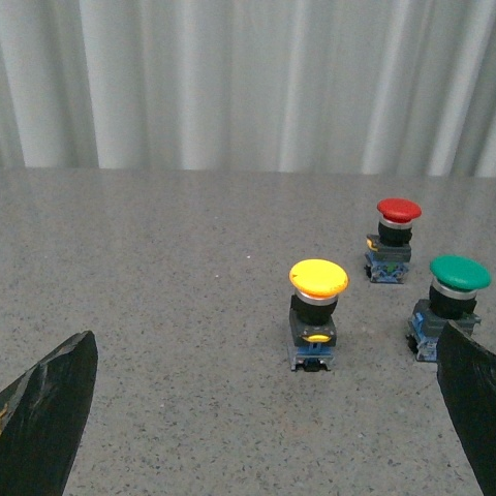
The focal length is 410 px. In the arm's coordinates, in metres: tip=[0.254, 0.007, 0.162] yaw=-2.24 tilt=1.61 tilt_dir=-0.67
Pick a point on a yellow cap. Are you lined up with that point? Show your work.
Yellow cap: pixel (317, 278)
Going straight down, the gripper lands: below the picture
Offset right in the picture: about 0.057 m
Offset up in the picture: about 0.155 m
Picture right, in the arm's axes = (cos(yaw), sin(yaw)) = (cos(-2.24), sin(-2.24)) = (-0.620, -0.784)
Picture up, in the arm's axes = (-sin(yaw), cos(yaw)) = (0.784, -0.620)
Move = offset right * picture right + offset up * picture up = 0.057 * (-0.620, -0.784) + 0.155 * (0.784, -0.620) = (0.086, -0.141) m
New position = tip + move = (0.254, 0.007) + (0.086, -0.141) = (0.340, -0.134) m
Distance to move = sqrt(0.086^2 + (-0.141)^2) = 0.165 m
Lined up (within 0.02 m)? 0.165 >= 0.02, so no
